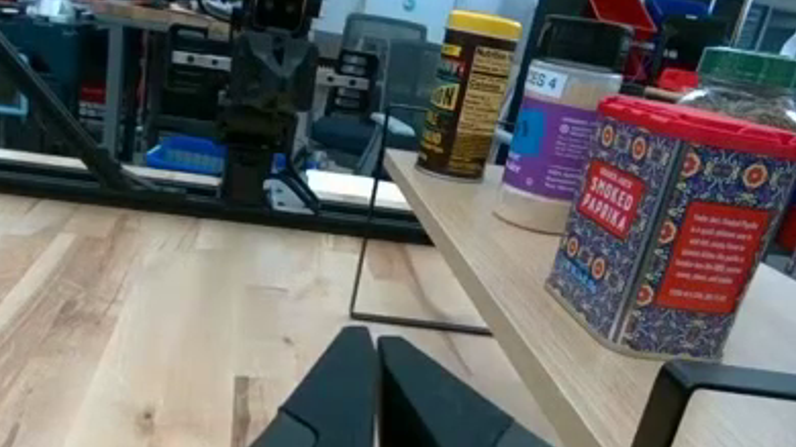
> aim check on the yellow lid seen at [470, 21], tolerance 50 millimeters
No
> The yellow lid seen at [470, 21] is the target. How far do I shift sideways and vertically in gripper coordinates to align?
It's 3.5 inches right and 1.7 inches up.
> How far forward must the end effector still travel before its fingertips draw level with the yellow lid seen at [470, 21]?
13.8 inches more.
